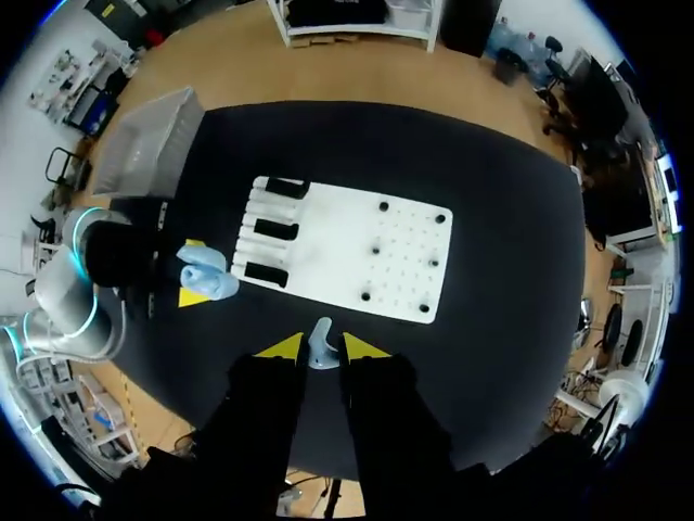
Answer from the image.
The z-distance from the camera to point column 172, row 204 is 357 mm.
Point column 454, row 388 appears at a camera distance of 265 mm.
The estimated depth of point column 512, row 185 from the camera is 279 mm.
